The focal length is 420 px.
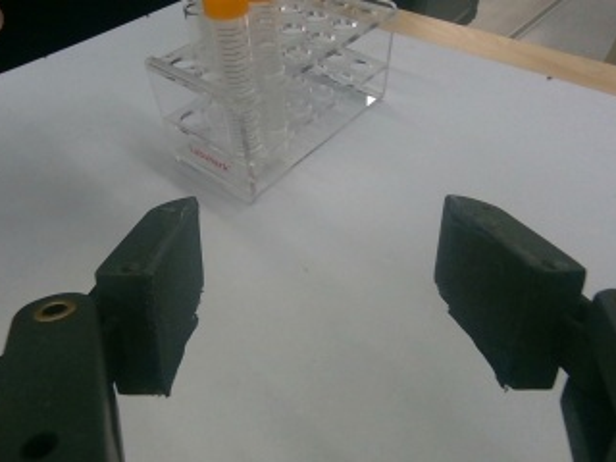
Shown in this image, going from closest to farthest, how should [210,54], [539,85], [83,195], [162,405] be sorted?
1. [162,405]
2. [210,54]
3. [83,195]
4. [539,85]

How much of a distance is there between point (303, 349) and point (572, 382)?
0.139 metres

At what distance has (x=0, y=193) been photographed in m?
0.273

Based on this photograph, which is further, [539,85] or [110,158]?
[539,85]

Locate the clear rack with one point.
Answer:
(278,97)

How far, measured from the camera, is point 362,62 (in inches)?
12.68

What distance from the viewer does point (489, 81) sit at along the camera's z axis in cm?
35.7

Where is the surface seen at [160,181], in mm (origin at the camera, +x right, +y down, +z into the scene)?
(-100, -33, 279)

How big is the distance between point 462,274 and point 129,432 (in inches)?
6.17

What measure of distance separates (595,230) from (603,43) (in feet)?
6.995

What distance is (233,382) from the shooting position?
0.189m

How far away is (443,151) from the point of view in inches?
11.67

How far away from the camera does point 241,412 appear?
180 millimetres

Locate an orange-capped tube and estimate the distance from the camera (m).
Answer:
(228, 68), 0.209 m

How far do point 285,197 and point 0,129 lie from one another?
246 mm

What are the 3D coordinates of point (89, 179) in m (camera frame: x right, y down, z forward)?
(-0.151, -0.035, 0.281)

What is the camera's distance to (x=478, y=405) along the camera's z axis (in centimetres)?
18.2

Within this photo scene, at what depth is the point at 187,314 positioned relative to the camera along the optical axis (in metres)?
0.088

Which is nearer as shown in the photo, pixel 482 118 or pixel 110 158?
pixel 110 158
